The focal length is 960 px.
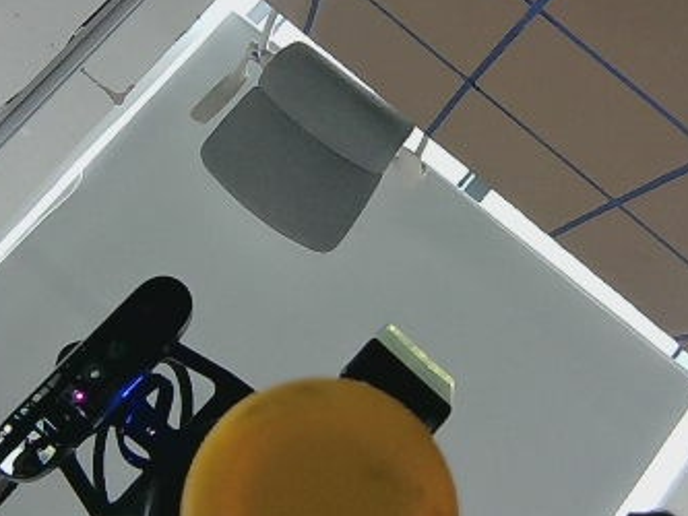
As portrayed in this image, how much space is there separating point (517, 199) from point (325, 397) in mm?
1310

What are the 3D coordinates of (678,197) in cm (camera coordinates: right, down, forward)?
(38.5, -7.1, 112.0)

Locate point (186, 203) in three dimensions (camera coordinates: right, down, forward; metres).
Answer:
(-0.415, -0.145, 2.524)

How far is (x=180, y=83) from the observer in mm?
2556

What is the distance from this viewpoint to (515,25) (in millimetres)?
1043

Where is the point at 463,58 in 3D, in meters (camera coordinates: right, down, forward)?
(0.147, -0.246, 1.179)

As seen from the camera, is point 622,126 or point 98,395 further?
point 622,126

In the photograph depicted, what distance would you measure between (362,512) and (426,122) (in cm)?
129.1

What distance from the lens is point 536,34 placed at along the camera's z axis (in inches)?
40.49

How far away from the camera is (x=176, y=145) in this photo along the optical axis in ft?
8.320

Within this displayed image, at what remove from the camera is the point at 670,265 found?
4.195 feet

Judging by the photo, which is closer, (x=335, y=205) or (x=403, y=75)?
(x=403, y=75)

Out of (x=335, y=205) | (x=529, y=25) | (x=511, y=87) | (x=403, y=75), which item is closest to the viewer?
(x=529, y=25)

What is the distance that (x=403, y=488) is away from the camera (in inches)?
5.87

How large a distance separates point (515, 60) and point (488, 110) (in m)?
0.148

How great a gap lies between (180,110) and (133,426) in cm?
228.4

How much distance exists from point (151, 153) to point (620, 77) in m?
1.726

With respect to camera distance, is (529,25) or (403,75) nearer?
(529,25)

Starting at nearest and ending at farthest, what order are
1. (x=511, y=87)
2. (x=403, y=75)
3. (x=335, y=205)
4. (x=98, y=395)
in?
1. (x=98, y=395)
2. (x=511, y=87)
3. (x=403, y=75)
4. (x=335, y=205)

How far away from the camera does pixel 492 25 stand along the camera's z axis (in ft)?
3.518

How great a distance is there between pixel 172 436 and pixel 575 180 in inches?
39.23

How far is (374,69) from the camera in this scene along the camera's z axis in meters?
1.373

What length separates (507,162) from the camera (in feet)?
4.410
